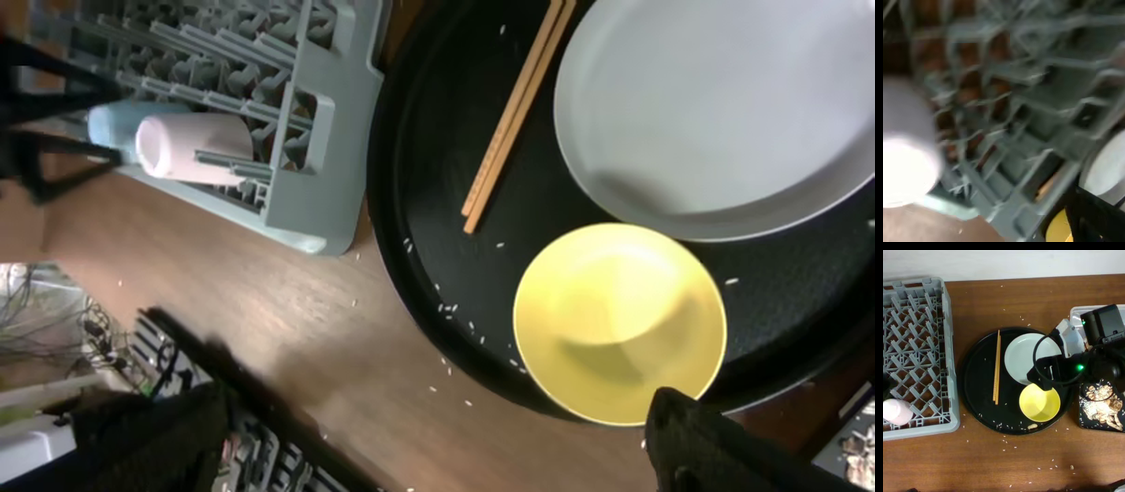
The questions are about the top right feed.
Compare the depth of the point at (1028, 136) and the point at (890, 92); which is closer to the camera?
The point at (890, 92).
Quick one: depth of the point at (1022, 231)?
22.6 centimetres.
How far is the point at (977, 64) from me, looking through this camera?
21.8 centimetres.
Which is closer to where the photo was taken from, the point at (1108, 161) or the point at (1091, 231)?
The point at (1091, 231).
